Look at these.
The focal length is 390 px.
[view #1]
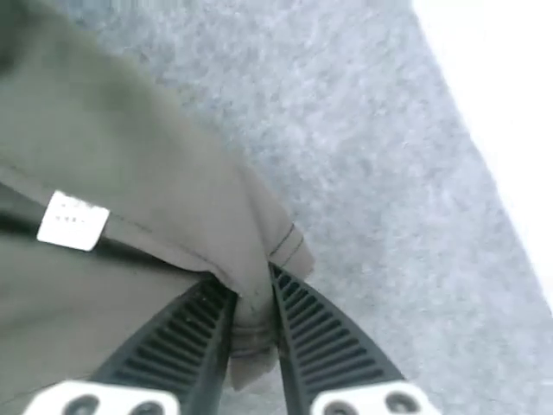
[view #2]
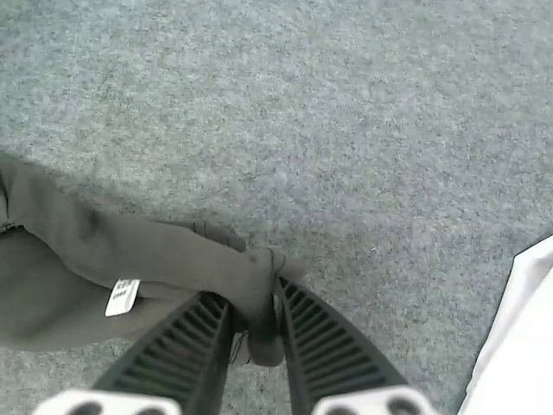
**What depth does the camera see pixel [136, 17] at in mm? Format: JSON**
{"result_mm": 284}

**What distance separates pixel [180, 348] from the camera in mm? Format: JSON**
{"result_mm": 92}

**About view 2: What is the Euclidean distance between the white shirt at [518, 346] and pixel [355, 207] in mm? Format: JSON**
{"result_mm": 137}

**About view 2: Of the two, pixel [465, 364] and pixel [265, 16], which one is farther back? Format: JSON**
{"result": "pixel [265, 16]"}

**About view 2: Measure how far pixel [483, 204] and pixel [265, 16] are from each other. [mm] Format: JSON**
{"result_mm": 221}

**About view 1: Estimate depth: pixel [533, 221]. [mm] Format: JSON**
{"result_mm": 331}

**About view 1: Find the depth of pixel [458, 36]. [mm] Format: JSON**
{"result_mm": 272}

